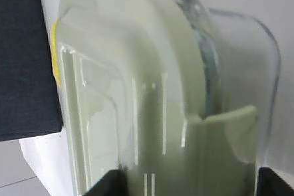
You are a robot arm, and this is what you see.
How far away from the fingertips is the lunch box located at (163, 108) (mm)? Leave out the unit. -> 42
